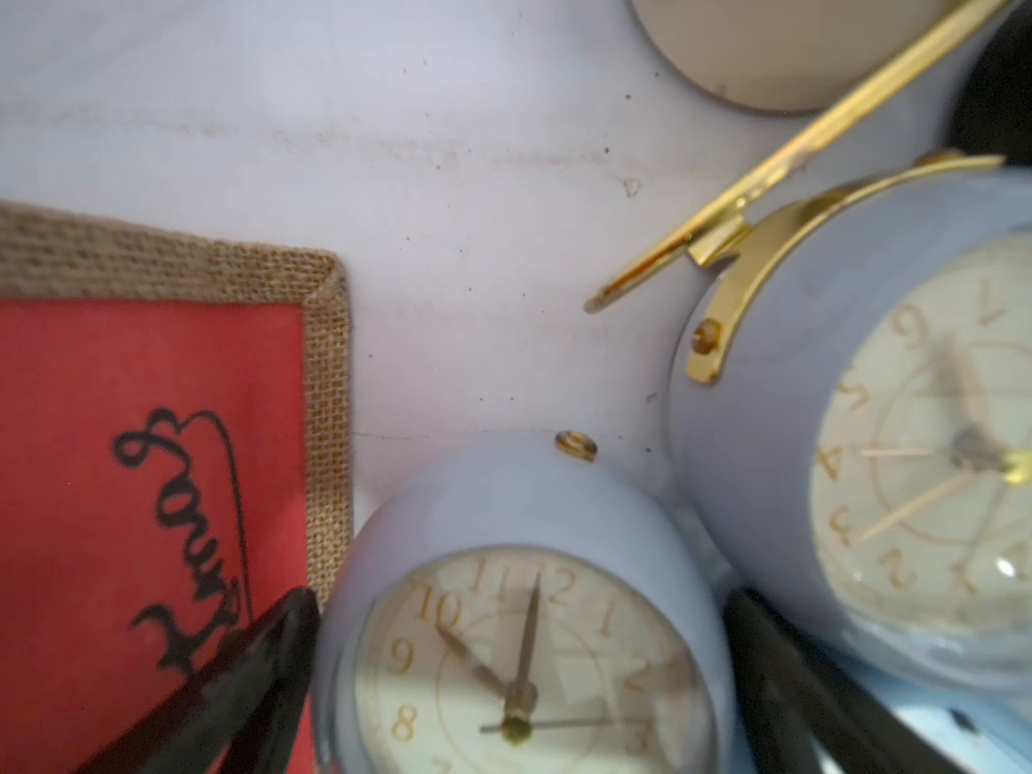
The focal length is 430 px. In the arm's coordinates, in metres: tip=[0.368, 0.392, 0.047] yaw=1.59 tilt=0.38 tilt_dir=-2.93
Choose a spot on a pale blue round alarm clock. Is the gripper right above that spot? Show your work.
Pale blue round alarm clock: pixel (516, 669)
Spot straight below the gripper: (520, 617)
Offset right in the image ~ 0.000 m
Offset up in the image ~ 0.001 m
Image right, in the arm's axes = (cos(yaw), sin(yaw)) = (cos(1.59), sin(1.59)) = (-0.019, 1.000)
Image up, in the arm's axes = (-sin(yaw), cos(yaw)) = (-1.000, -0.019)
Move = offset right * image right + offset up * image up = 0.000 * (-0.019, 1.000) + 0.001 * (-1.000, -0.019) = (-0.001, 0.000) m
New position = tip + move = (0.368, 0.392) + (-0.001, 0.000) = (0.367, 0.392) m
Distance to move = sqrt((-0.001)**2 + 0.000**2) = 0.001 m
Lined up (within 0.02 m)? 0.001 < 0.02, so yes
